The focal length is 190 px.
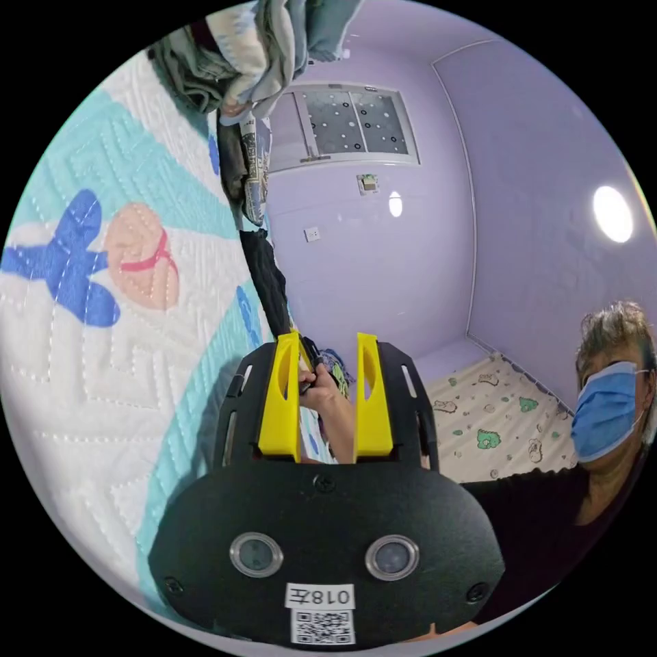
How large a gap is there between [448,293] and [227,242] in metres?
2.772

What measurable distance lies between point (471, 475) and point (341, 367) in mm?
1773

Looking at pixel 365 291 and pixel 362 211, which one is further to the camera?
pixel 365 291

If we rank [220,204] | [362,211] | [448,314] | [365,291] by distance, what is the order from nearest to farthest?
[220,204] → [362,211] → [365,291] → [448,314]

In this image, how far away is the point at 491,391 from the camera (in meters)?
1.766

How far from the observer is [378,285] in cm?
204.0

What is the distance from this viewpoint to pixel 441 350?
272.5cm

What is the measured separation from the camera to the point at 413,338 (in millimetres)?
2524

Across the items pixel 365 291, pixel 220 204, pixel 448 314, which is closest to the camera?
pixel 220 204

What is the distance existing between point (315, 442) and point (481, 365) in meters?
2.584

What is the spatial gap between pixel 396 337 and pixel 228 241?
239.4 cm

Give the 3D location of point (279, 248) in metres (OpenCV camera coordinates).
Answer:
(-0.463, -0.788, 1.612)

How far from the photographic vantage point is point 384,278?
202.3 cm

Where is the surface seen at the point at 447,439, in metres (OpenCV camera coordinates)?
(1.134, 1.011, 1.495)

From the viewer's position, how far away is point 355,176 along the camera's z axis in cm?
146.8

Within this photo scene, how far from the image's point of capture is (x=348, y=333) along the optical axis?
7.279 feet

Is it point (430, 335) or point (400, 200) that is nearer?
point (400, 200)

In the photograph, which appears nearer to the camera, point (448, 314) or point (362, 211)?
point (362, 211)

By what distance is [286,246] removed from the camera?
1620 mm

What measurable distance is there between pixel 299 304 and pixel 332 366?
0.724 metres

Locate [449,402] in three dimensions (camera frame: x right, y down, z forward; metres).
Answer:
(1.337, 0.754, 1.854)

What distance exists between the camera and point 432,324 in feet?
8.198

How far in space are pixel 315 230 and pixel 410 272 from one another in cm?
118.3
